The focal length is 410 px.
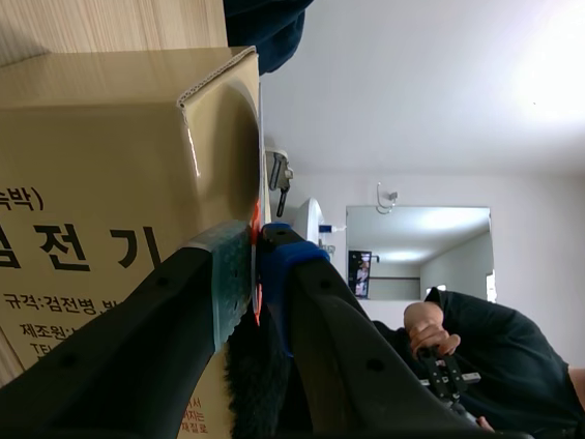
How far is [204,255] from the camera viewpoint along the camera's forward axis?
0.092m

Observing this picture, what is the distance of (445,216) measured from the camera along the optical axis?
103.02 inches

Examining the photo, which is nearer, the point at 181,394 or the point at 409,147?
the point at 181,394

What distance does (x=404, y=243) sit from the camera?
3.031m

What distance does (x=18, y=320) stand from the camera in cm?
16.8

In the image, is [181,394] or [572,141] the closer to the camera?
[181,394]

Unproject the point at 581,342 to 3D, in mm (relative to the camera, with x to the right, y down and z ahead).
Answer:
(1662, 707, 2281)

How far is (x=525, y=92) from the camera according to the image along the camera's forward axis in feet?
5.475

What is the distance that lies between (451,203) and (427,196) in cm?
15.9

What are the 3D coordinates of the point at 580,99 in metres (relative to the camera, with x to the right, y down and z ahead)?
(1.214, -0.505, 1.687)

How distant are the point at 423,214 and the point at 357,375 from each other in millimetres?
2703

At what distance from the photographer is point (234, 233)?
0.108m

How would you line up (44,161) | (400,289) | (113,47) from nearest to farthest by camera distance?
(44,161), (113,47), (400,289)

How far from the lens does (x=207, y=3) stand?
438mm

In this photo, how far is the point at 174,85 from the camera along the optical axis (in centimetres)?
12.7

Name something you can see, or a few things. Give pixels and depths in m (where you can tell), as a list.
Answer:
- paddle (262, 177)
- person (495, 353): 0.880 m

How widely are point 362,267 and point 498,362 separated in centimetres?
218.5

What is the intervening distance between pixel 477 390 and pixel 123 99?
0.937 m
